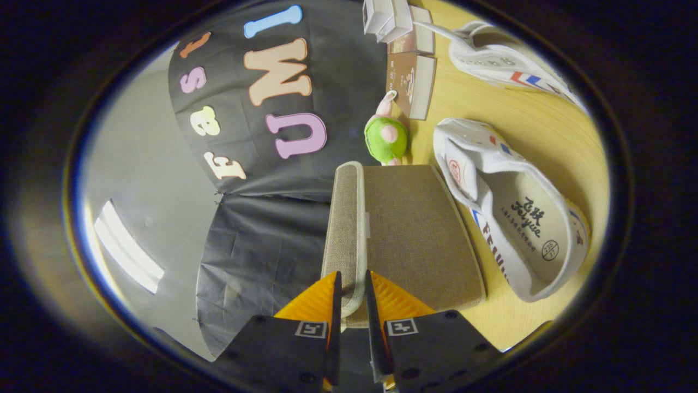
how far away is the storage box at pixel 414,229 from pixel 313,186 approx 41.6 inches
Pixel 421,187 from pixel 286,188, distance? Around 43.8 inches.
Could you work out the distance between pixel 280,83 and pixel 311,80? Somewhere around 6.1 inches.
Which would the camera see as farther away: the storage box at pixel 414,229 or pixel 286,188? It's pixel 286,188.
